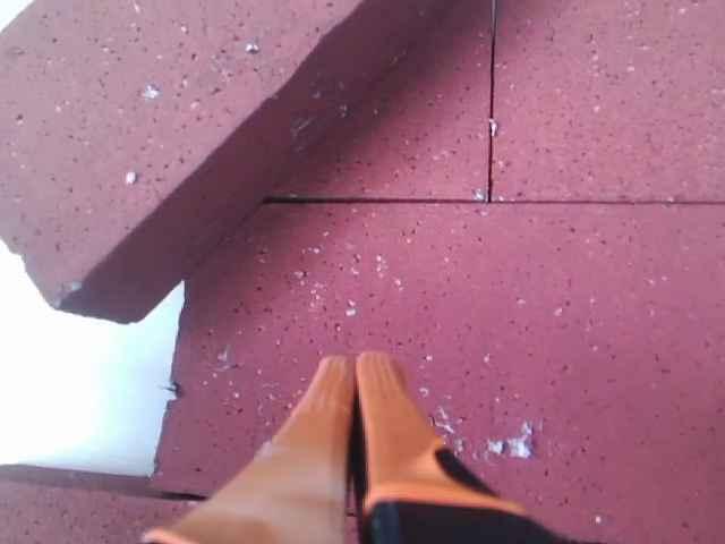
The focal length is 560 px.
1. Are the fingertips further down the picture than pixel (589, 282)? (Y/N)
Y
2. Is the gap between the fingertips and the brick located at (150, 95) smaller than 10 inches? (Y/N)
Y
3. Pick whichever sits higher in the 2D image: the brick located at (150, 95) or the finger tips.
the brick located at (150, 95)
